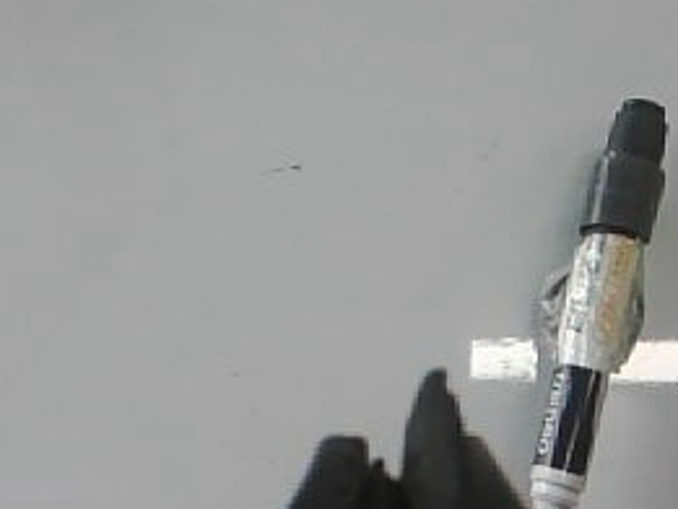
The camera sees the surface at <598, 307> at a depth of 0.34 m.
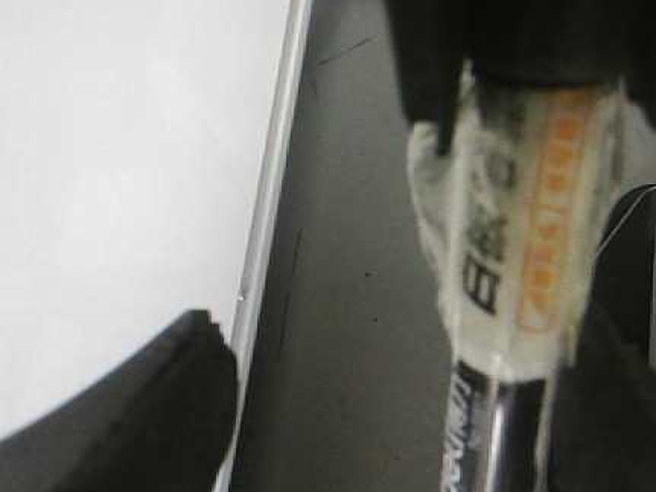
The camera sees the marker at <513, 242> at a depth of 0.08 m.
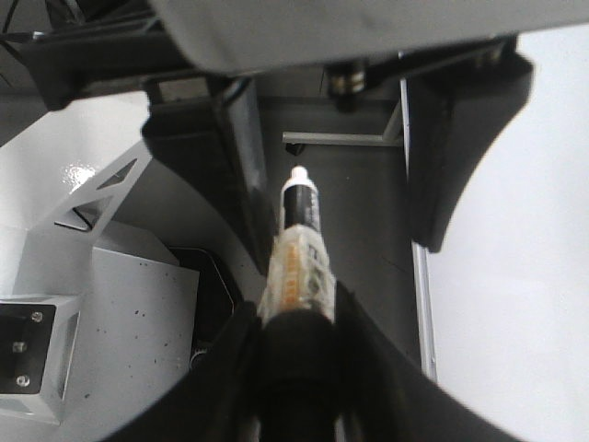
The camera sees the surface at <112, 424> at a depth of 0.63 m.
